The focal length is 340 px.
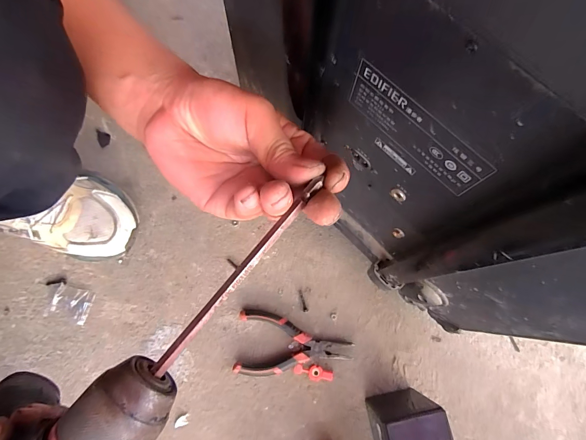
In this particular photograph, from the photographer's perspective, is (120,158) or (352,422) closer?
(352,422)

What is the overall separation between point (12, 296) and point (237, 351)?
11.72 inches

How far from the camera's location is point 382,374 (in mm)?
419

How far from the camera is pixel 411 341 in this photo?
42.9cm

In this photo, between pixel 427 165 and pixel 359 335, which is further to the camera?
pixel 359 335

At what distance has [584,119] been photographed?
0.117m

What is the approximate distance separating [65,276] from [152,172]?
0.176 m

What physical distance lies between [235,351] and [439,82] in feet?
1.257

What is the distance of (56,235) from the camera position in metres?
0.399

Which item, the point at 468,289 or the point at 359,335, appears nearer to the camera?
the point at 468,289

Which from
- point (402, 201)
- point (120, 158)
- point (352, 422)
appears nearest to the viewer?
point (402, 201)

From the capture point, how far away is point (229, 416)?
40.9 cm

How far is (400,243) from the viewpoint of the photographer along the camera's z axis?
12.72 inches

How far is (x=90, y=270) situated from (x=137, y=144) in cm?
18.5

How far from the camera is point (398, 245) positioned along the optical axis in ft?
1.086

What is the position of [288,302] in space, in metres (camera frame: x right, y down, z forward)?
(-0.006, 0.109, 0.444)

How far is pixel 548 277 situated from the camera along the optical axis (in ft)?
0.624

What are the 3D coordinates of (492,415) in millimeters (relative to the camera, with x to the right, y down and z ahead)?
(242, 238, 408)

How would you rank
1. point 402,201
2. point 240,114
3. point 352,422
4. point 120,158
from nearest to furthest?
point 240,114, point 402,201, point 352,422, point 120,158

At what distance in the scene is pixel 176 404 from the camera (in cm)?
40.6

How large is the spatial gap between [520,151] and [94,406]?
0.691 ft

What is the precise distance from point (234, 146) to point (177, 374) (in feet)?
1.096

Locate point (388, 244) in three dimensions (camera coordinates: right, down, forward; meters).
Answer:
(0.098, 0.025, 0.344)
